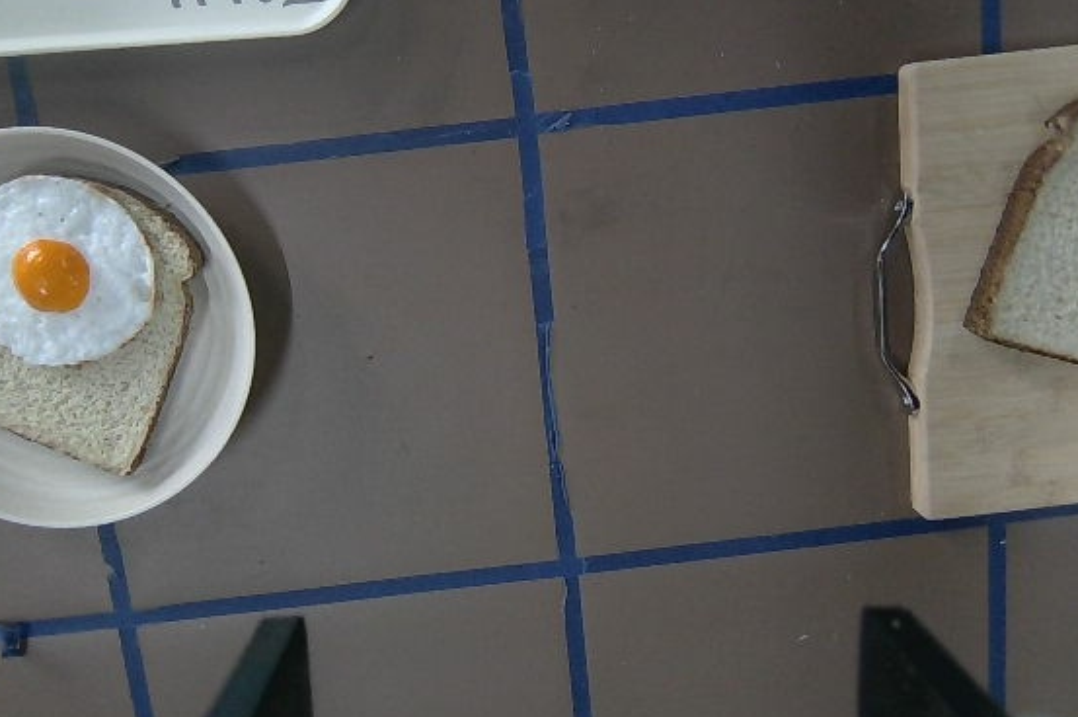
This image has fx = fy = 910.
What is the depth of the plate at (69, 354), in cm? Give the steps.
Real size ≈ 19.7 cm
Endpoints: (69, 131), (69, 527)
Size in the image = 527 − 131 = 396 px
Depth = focal length × real size / size in the image = 910 × 19.7 / 396 = 45.3 cm
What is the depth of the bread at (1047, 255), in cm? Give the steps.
Real size ≈ 11.6 cm
Endpoints: (1047, 121), (1047, 355)
Size in the image = 355 − 121 = 234 px
Depth = focal length × real size / size in the image = 910 × 11.6 / 234 = 45.1 cm
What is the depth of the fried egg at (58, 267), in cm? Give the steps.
Real size ≈ 9.0 cm
Endpoints: (58, 178), (58, 363)
Size in the image = 363 − 178 = 185 px
Depth = focal length × real size / size in the image = 910 × 9.0 / 185 = 44.3 cm
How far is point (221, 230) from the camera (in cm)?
46.0
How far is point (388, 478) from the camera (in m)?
0.483
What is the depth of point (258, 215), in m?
0.458
